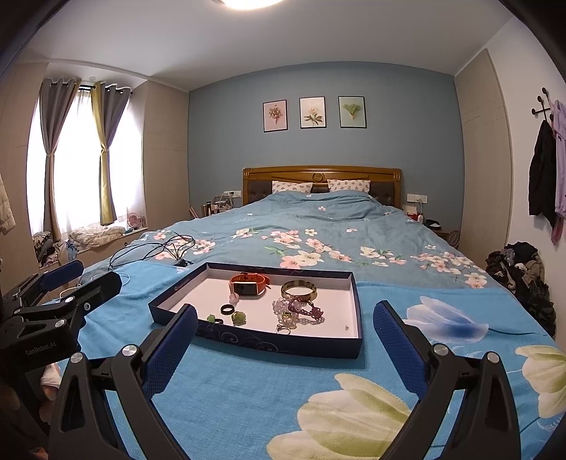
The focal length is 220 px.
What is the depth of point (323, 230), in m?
1.081
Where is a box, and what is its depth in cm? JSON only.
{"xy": [342, 304], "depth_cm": 33.5}
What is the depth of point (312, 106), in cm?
208.1
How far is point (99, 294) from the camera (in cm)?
10.4
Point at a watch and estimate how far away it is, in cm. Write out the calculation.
Position in the image: (244, 283)
Opposite edges: (229, 284), (268, 284)
Apparent size = 268 - 229 = 39 px
Physical size ≈ 6.8 cm
Depth = focal length · physical size / apparent size = 220 · 6.8 / 39 = 38.4 cm
